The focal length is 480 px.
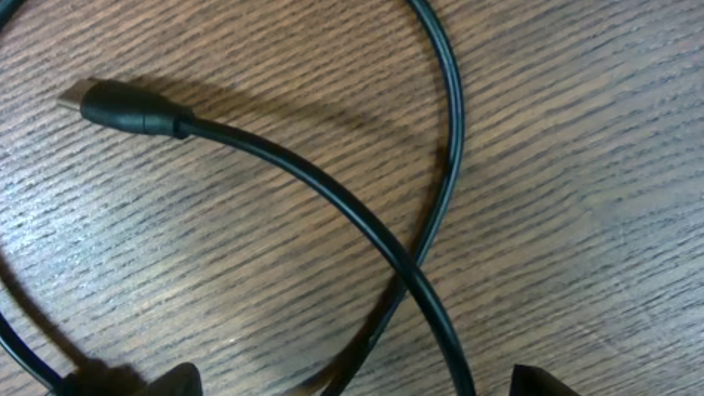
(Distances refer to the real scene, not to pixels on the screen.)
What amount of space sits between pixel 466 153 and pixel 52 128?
90 millimetres

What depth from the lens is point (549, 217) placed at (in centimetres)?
10.8

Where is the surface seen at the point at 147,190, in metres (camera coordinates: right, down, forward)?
(-0.045, -0.002, 0.107)

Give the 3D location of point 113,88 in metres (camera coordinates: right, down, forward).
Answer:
(-0.049, -0.022, 0.100)

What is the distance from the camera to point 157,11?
0.330 ft

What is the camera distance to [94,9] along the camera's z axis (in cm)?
10.0

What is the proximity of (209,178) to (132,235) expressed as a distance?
0.022 meters

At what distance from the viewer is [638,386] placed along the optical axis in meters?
0.116

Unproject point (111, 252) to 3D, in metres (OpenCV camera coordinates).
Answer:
(-0.054, 0.012, 0.109)

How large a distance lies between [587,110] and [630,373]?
0.066m

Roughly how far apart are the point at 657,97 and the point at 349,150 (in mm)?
69

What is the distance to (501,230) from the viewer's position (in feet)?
0.357

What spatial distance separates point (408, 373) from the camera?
0.115 metres

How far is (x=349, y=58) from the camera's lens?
102mm

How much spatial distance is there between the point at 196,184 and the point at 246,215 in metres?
0.013

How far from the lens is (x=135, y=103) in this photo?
9.8cm

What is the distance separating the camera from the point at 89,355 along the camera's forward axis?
11.3 centimetres

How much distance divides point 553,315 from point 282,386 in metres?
0.067
